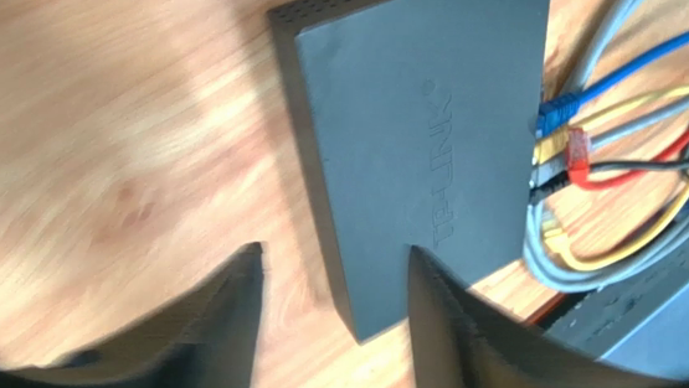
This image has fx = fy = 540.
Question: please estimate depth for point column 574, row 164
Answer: approx. 26.7 centimeters

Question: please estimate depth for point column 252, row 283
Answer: approx. 12.6 centimeters

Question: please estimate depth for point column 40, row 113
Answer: approx. 15.6 centimeters

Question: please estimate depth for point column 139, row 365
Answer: approx. 6.9 centimeters

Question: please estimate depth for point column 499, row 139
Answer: approx. 22.7 centimeters

